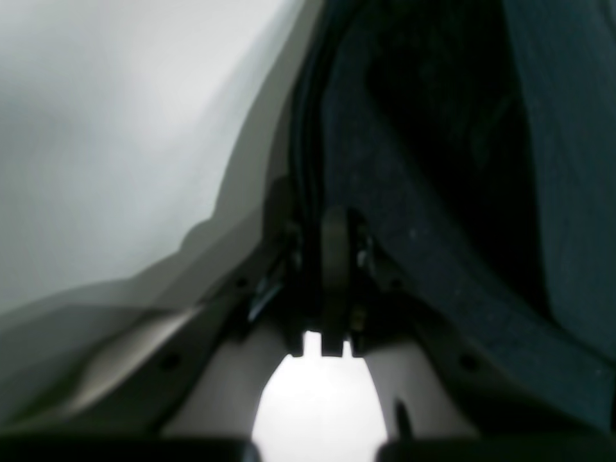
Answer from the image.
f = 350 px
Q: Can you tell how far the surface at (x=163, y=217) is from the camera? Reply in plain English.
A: Relative to the camera, the surface at (x=163, y=217) sits at a depth of 10.7 cm.
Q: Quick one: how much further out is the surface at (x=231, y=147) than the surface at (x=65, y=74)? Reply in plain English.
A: Relative to the surface at (x=65, y=74), the surface at (x=231, y=147) is further back by 2.7 cm.
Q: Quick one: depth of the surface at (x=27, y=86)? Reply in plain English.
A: The surface at (x=27, y=86) lies at roughly 8.7 cm from the camera.
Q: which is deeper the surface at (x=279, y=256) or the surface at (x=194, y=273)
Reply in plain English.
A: Looking at the surface at (x=279, y=256) and the surface at (x=194, y=273), the one further back is the surface at (x=194, y=273).
